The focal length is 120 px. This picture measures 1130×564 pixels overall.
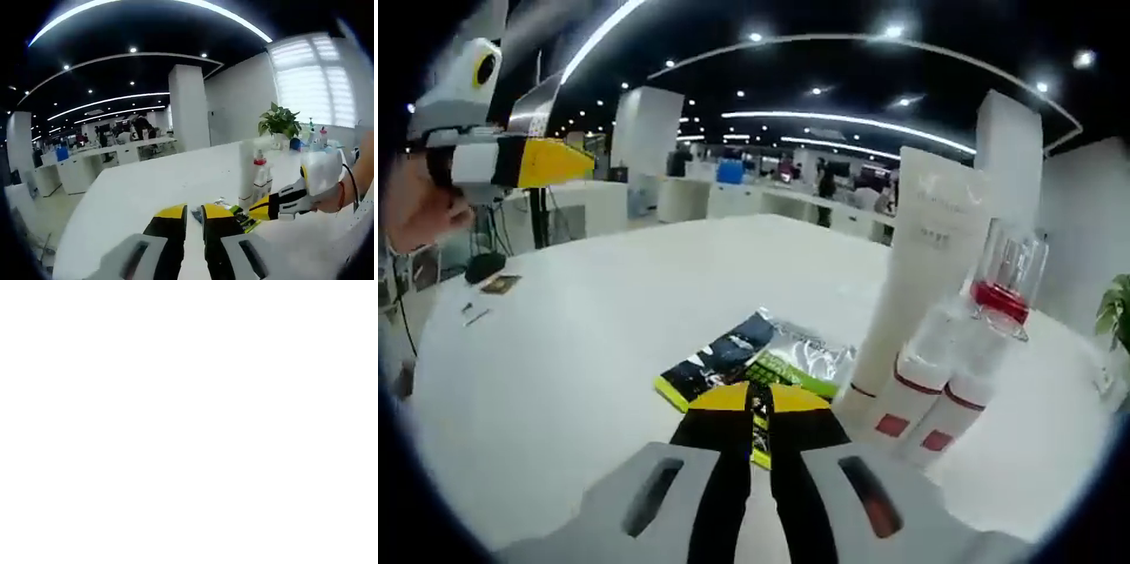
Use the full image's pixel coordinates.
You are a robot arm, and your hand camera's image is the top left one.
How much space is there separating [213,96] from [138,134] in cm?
237.4

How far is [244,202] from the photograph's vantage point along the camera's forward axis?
290mm

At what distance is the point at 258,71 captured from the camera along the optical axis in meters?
1.957

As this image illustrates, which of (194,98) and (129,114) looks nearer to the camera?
(194,98)

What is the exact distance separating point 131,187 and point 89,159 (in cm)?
238.1

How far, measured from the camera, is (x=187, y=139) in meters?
2.691

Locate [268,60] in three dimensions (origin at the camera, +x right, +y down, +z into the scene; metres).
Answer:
(1.532, -1.752, 1.663)

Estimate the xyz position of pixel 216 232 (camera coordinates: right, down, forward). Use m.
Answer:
(0.015, 0.054, 0.063)

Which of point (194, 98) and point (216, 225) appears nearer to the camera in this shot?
point (216, 225)

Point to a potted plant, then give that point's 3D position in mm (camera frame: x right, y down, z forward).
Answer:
(279,122), at (675, -190, 770)

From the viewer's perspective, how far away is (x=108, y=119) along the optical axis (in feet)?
13.246

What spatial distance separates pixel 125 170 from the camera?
716mm

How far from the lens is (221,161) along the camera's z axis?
0.718m

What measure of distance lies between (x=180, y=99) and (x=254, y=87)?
1.640 meters

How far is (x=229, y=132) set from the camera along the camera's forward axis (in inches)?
119.70

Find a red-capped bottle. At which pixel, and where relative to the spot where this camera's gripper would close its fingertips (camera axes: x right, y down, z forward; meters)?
[261,173], offset (0.170, 0.015, 0.140)

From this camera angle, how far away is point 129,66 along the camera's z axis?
2.179 meters

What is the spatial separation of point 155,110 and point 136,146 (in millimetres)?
2741

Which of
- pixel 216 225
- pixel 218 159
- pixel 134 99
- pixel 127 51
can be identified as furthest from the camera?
pixel 134 99
